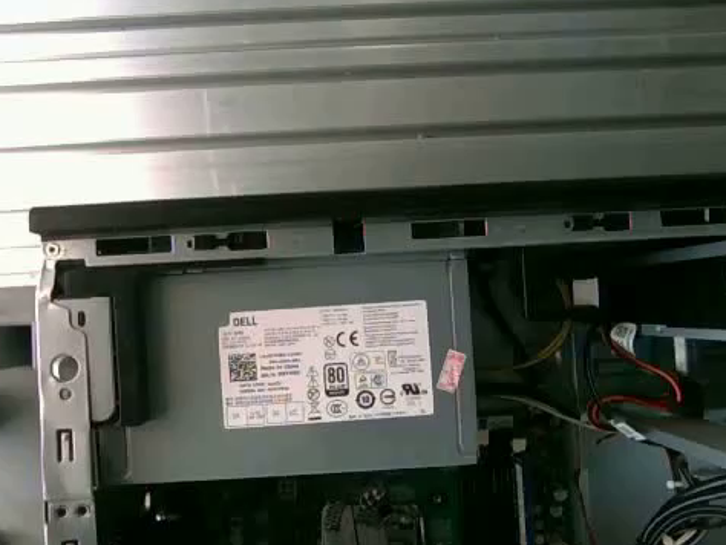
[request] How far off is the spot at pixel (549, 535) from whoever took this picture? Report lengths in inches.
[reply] ~14.1 inches
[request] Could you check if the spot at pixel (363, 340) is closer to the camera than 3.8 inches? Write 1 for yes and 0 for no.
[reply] 0
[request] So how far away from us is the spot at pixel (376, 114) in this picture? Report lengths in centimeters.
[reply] ~39.2 centimeters
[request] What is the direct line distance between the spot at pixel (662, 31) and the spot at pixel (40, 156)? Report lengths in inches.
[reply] ~16.1 inches
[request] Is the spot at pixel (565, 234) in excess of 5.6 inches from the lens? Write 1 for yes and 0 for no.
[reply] 1
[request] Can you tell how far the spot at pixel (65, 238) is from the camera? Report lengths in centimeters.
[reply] ~20.6 centimeters
